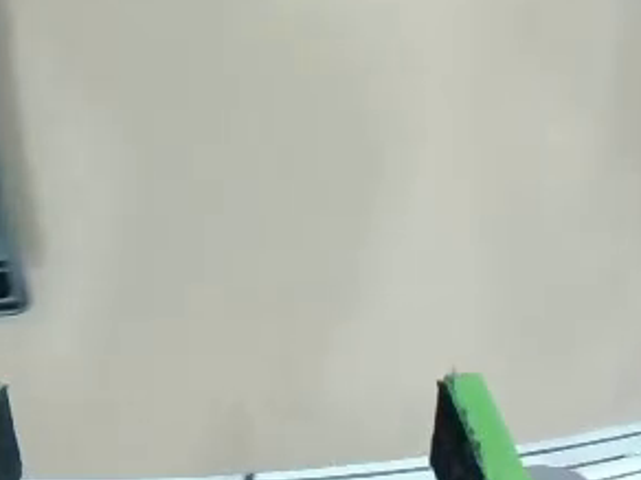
> Depth of the surface at (547, 29) from the viewer?
(1) 28.8 in (2) 51.7 in (3) 16.0 in
(3) 16.0 in
> Where along the depth axis is the surface at (613, 60), counting from the camera?
(1) 16.6 in (2) 24.2 in
(1) 16.6 in
> Say which is more distant from the camera: the surface at (446, 439) or the surface at (365, 101).
(1) the surface at (365, 101) (2) the surface at (446, 439)
(1) the surface at (365, 101)
> Please report the distance between the lens and the surface at (51, 71).
(1) 49.6 in (2) 21.9 in (3) 14.6 in (4) 33.0 in
(3) 14.6 in
